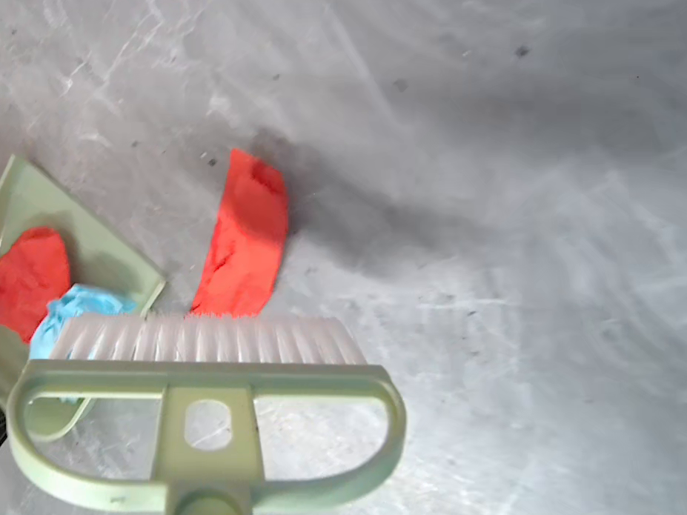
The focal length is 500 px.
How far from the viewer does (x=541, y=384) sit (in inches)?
7.86

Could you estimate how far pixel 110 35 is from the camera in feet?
0.792

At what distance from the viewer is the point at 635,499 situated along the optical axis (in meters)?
0.195

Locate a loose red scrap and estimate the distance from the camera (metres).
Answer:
[245,238], 0.216 metres

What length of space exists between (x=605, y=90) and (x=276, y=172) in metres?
0.114

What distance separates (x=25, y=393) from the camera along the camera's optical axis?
0.099 metres

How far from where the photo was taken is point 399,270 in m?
0.210

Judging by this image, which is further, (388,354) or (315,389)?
(388,354)

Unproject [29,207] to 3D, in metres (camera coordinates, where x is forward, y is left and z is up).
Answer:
(0.274, 0.195, 0.030)

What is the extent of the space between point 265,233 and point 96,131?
0.392ft

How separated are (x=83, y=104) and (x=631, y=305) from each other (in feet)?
0.845

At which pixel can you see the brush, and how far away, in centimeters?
(207,376), 11.0 centimeters

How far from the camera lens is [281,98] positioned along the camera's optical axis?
0.217 metres

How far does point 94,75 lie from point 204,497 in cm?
23.6

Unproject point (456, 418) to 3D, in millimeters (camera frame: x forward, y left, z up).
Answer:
(209, -40, -58)

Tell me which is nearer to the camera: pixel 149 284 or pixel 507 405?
pixel 507 405

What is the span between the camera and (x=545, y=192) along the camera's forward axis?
0.193m

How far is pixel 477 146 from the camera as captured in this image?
0.197 meters

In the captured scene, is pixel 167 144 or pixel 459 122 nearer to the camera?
pixel 459 122
